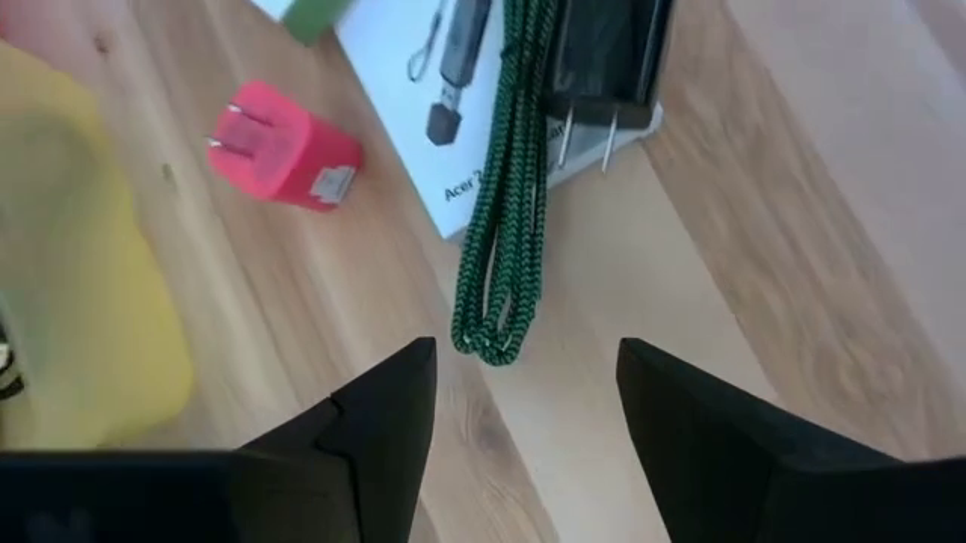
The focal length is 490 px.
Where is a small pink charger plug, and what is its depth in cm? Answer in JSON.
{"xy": [287, 157], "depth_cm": 16.1}
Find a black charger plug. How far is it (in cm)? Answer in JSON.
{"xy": [612, 35], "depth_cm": 12.6}
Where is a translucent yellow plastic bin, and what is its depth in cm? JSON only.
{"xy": [88, 315], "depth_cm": 17.7}
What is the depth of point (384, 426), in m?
0.069
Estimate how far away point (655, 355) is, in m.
0.094
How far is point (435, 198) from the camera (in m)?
0.170
